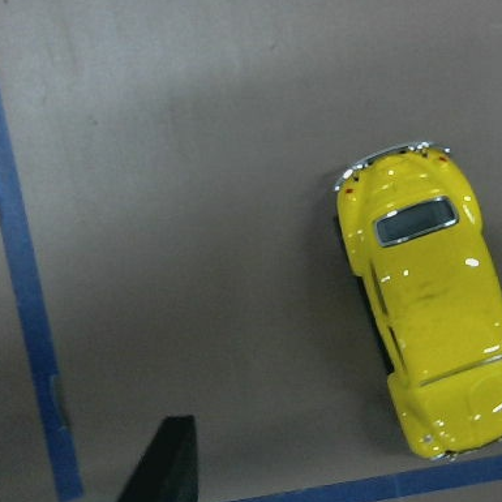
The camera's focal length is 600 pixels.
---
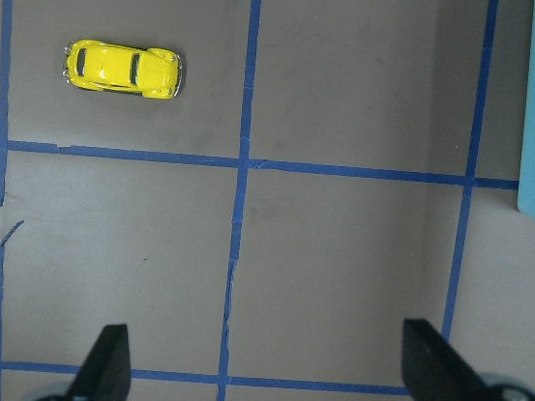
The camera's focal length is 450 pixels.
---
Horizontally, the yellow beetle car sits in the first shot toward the right.
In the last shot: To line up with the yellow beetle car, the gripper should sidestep left.
